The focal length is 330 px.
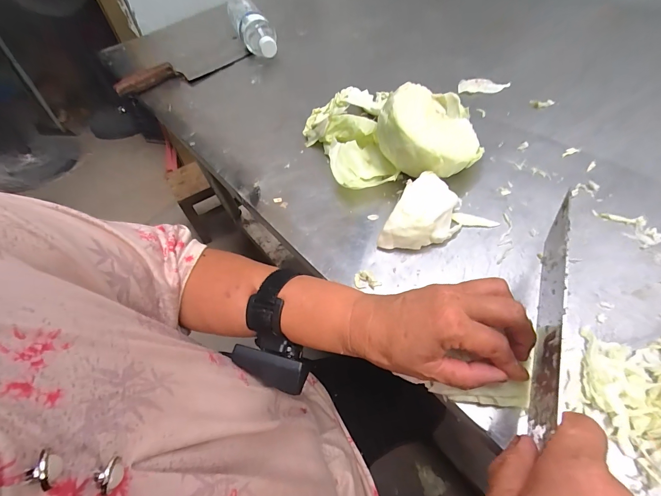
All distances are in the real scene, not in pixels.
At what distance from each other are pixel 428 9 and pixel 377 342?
815mm

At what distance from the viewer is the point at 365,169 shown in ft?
1.416

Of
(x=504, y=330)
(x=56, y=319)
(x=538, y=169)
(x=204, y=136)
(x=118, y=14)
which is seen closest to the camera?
(x=56, y=319)

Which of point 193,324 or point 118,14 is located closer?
point 193,324

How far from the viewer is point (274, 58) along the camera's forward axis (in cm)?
65.5

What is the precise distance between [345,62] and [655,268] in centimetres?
69.4

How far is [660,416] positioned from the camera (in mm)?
236

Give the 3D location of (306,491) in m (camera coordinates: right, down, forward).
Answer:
(-0.020, 0.207, 0.277)

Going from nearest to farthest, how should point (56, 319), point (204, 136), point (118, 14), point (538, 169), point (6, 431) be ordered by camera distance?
point (6, 431)
point (56, 319)
point (538, 169)
point (204, 136)
point (118, 14)

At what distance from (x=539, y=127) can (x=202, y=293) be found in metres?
0.500

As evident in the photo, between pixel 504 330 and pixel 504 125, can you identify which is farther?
pixel 504 125

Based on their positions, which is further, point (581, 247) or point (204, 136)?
point (204, 136)

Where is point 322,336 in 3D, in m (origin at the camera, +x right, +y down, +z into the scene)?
(-0.007, 0.075, 0.275)

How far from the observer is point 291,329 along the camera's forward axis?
0.930 feet

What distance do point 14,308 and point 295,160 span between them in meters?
0.355

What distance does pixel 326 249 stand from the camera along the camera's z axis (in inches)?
14.54

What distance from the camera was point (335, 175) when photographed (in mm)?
399

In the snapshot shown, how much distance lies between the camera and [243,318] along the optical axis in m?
0.299

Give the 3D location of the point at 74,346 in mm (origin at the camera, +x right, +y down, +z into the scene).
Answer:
(-141, 54, 180)

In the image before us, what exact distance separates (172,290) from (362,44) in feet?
2.357

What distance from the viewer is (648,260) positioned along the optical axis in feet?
1.056

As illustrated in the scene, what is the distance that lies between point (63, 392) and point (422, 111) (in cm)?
40.6

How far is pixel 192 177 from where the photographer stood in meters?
1.250
